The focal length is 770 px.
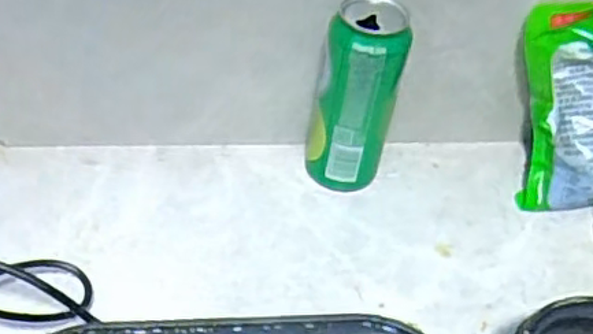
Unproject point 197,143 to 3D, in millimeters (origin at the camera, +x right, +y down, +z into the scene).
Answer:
(-91, -22, 711)

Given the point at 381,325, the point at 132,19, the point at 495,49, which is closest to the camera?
the point at 381,325

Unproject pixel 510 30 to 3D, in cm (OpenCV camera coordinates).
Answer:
(18.4, -11.7, 68.4)

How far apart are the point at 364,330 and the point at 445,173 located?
27.5 centimetres

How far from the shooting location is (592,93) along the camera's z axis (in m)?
0.705

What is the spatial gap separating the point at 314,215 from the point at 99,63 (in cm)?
22.5

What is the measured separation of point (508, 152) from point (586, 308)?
25.7 cm

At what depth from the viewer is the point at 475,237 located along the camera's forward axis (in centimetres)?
67.4

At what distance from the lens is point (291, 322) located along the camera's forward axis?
1.603 feet

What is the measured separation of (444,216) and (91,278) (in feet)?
1.020

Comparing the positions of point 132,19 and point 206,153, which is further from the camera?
point 206,153

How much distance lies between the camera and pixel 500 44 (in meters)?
0.689

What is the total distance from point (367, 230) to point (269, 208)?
88 mm

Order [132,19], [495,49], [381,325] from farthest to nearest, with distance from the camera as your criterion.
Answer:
1. [495,49]
2. [132,19]
3. [381,325]

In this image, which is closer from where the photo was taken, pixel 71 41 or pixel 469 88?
pixel 71 41

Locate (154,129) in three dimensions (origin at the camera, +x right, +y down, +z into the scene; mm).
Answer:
(-131, -35, 703)

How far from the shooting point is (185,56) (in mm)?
640

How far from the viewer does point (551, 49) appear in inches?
26.67

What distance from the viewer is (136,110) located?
68.7 centimetres

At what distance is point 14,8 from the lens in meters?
0.596

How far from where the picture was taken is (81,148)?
70.3 cm

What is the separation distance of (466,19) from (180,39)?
240mm
